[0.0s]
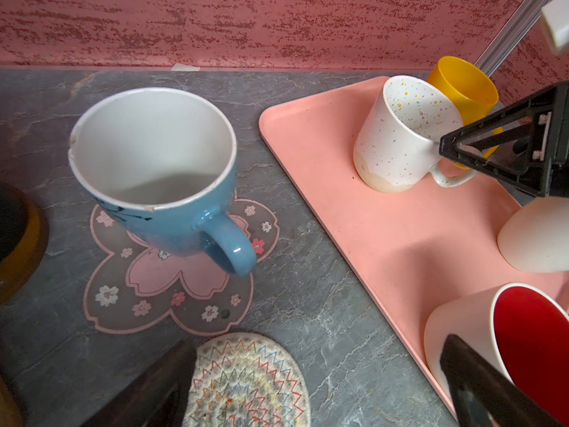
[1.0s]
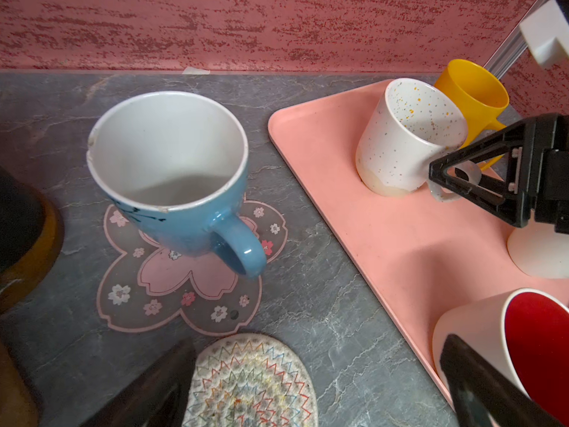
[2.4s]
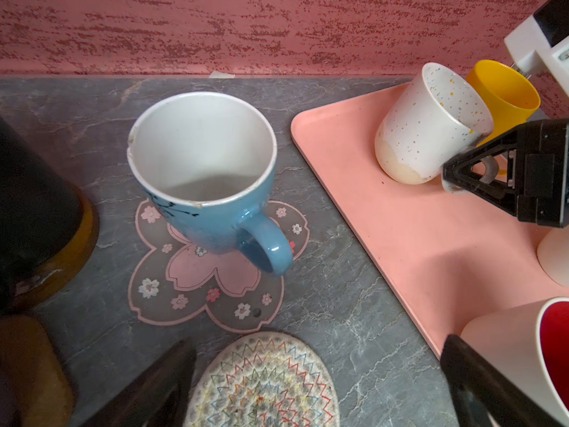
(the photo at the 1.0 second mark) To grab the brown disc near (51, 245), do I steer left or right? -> left
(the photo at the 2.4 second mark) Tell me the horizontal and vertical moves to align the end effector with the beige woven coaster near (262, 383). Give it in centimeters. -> left 3.9 and down 10.0
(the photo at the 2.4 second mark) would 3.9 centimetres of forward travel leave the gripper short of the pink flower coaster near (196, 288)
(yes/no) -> yes
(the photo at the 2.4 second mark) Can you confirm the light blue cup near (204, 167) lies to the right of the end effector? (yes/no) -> no
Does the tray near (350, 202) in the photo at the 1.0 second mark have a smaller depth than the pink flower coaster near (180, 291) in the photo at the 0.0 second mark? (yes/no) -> no
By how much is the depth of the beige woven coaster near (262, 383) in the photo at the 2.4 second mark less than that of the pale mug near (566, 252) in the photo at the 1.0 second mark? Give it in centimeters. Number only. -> 7.0
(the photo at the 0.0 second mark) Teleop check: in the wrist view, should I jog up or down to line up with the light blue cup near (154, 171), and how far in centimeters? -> up 2.6
